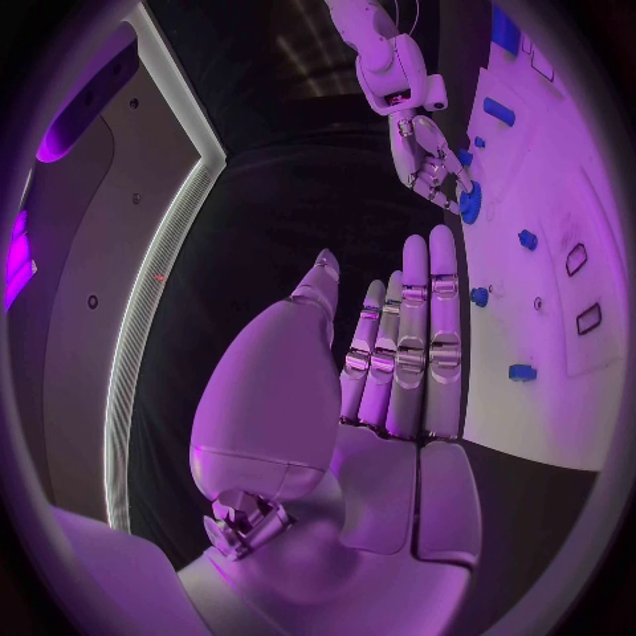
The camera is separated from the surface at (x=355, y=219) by 702 mm.
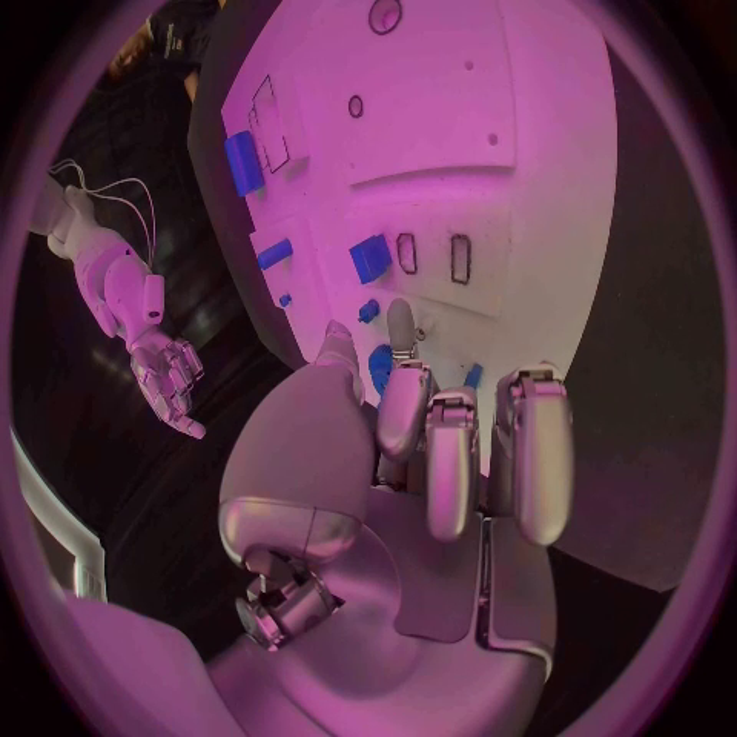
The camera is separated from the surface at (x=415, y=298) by 155 mm.
